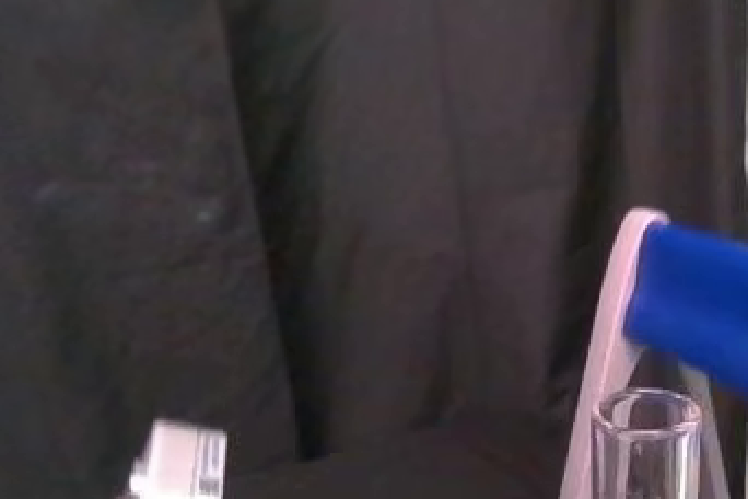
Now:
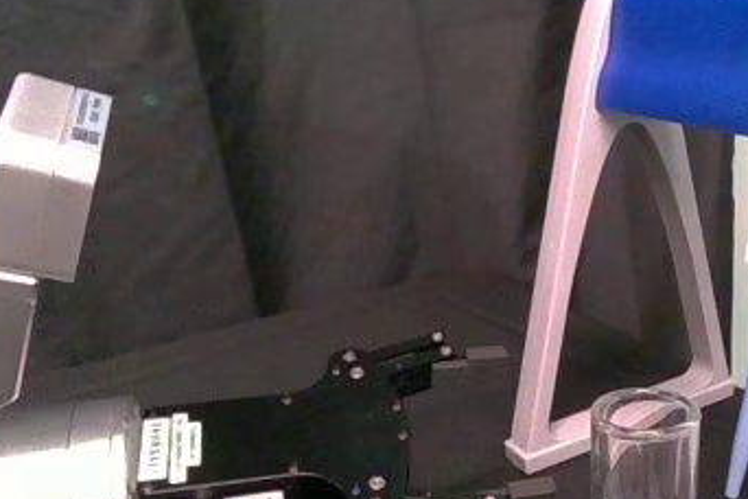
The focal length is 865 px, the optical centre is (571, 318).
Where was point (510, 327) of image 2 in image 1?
[538, 485]
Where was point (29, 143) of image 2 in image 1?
[169, 498]
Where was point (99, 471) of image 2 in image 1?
out of view
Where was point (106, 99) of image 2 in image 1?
[222, 440]
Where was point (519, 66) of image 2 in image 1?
[552, 229]
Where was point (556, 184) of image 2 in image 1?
[585, 393]
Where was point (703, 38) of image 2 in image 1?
[719, 298]
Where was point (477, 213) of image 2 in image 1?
[509, 360]
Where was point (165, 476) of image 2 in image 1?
out of view
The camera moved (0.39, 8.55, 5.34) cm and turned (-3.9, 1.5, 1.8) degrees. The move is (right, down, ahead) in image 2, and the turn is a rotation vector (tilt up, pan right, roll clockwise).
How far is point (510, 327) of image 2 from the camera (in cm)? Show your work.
Match in image 1: (538, 485)
Lens distortion: small
With the camera's turn undone = (538, 485) rotated by (3.9, -1.5, -1.8) degrees = (520, 426)
Parallax in y = 426 - 327 = 99 px
Pixels from centre = 426 - 318 = 108 px
Depth = (focal length · move down - pixels from centre · move ahead) / parallax = (865 · 8.55 - 108 · 5.34) / 99 = (7395.75 - 576.72) / 99 = 6819.03 / 99 = 68.9 cm
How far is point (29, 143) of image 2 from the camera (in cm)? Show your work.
Match in image 1: (169, 498)
Lens distortion: small
With the camera's turn undone = (169, 498) rotated by (3.9, -1.5, -1.8) degrees = (151, 452)
Parallax in y = 452 - 143 = 309 px
Pixels from centre = 452 - 318 = 134 px
Depth = (focal length · move down - pixels from centre · move ahead) / parallax = (865 · 8.55 - 134 · 5.34) / 309 = (7395.75 - 715.56) / 309 = 6680.19 / 309 = 21.6 cm
